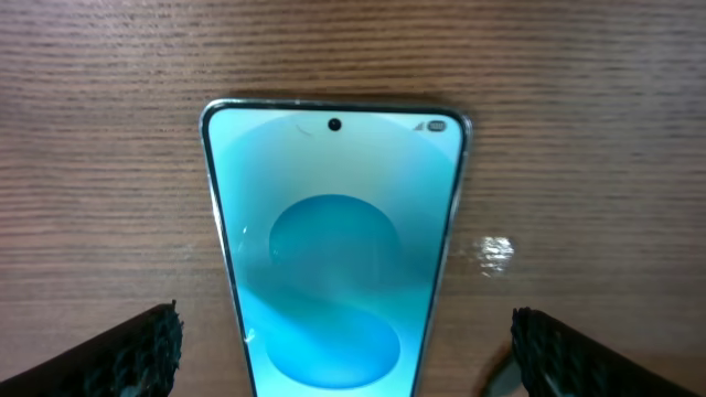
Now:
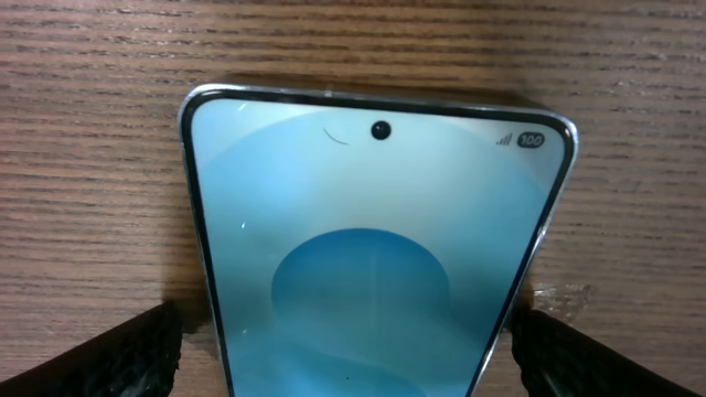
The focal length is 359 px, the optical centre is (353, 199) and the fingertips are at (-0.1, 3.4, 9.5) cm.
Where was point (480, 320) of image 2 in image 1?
[424, 261]
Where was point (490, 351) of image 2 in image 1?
[437, 288]
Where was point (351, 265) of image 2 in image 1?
[323, 222]
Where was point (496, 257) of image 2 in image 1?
[426, 212]
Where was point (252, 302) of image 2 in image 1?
[256, 258]
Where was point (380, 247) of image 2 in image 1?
[342, 207]
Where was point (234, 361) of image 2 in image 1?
[245, 313]
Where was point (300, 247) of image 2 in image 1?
[286, 211]
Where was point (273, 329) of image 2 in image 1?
[272, 278]
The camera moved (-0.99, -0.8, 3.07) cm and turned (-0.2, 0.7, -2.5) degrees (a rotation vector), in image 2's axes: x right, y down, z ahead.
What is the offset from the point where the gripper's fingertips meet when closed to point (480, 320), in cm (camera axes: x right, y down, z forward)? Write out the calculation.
Same point in image 1: (424, 261)
Lens distortion: small
Corrected for the turn = (424, 261) rotated by (0.2, -0.7, 2.5) degrees = (417, 263)
Parallax in x = 417 - 480 = -63 px
Pixels from centre = 417 - 353 = 64 px
Depth = (focal length * move right - pixels from centre * move ahead) / parallax = (359 * (-0.99) - 64 * 3.07) / (-63) = (-355.41 - 196.48) / (-63) = -551.89 / (-63) = 8.8 cm
Right of the camera = (x - centre x) * depth / focal length = (480 - 353) * 8.8 / 359 = 3.1 cm
Down from the camera = (y - centre y) * depth / focal length = (320 - 199) * 8.8 / 359 = 3.0 cm
From the fingertips = (right, down, depth) - fingertips = (3.1, 3.0, 8.8) - (-0.1, 3.4, 9.5) = (3.2, -0.4, -0.7) cm
Between the fingers? maybe
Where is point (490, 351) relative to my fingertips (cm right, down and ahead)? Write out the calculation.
Same point in image 1: (437, 288)
Lens distortion: small
Corrected for the turn = (437, 288) rotated by (0.2, -0.7, 2.5) degrees = (428, 290)
Parallax in x = 428 - 490 = -62 px
Pixels from centre = 428 - 353 = 75 px
Depth = (focal length * move right - pixels from centre * move ahead) / parallax = (359 * (-0.99) - 75 * 3.07) / (-62) = (-355.41 - 230.25) / (-62) = -585.66 / (-62) = 9.4 cm
Right of the camera = (x - centre x) * depth / focal length = (490 - 353) * 9.4 / 359 = 3.6 cm
Down from the camera = (y - centre y) * depth / focal length = (351 - 199) * 9.4 / 359 = 4.0 cm
From the fingertips = (right, down, depth) - fingertips = (3.6, 4.0, 9.4) - (-0.1, 3.4, 9.5) = (3.7, 0.6, -0.1) cm
Between the fingers? maybe
